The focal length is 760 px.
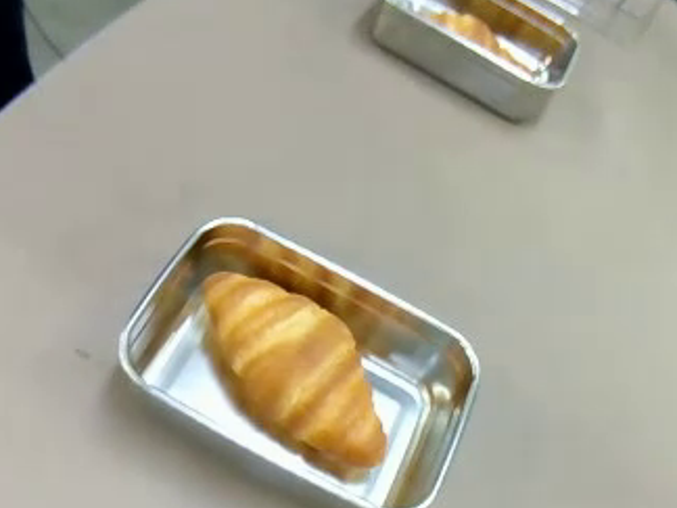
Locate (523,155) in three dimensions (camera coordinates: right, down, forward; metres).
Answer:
(0.160, -0.088, 0.646)

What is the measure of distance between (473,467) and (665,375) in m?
0.20

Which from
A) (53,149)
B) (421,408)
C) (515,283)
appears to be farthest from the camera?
(515,283)

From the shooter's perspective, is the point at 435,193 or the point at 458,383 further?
the point at 435,193

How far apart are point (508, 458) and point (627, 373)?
138 millimetres

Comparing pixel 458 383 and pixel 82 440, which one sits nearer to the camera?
pixel 82 440

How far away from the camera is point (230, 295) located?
438mm

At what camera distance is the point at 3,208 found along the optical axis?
0.47m

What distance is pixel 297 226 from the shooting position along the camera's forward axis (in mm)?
524

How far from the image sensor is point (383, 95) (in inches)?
25.01

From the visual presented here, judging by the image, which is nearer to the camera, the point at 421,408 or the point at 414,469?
the point at 414,469

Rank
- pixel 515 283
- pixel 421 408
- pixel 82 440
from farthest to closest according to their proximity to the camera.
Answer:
pixel 515 283 → pixel 421 408 → pixel 82 440

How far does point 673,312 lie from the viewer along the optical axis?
591 mm

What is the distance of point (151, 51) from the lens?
592 millimetres

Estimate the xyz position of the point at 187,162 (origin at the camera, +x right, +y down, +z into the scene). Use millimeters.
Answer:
(-107, -67, 531)

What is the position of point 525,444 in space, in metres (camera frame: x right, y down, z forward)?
(0.122, 0.122, 0.473)

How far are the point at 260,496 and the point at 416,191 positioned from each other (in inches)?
10.78

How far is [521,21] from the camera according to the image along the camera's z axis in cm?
70.5

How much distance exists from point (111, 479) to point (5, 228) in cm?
18.3

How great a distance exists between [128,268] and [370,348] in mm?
160

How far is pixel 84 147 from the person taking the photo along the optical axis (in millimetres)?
515

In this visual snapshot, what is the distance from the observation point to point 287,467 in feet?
1.27

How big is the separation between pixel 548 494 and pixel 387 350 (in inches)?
5.55
